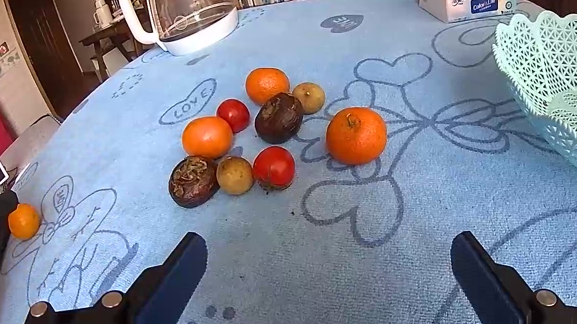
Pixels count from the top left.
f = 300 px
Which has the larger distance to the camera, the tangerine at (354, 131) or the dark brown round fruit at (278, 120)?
The dark brown round fruit
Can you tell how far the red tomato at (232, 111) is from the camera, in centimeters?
Roughly 24.2 cm
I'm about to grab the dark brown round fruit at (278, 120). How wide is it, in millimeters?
Roughly 39 mm
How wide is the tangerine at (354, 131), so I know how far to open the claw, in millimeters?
Roughly 38 mm
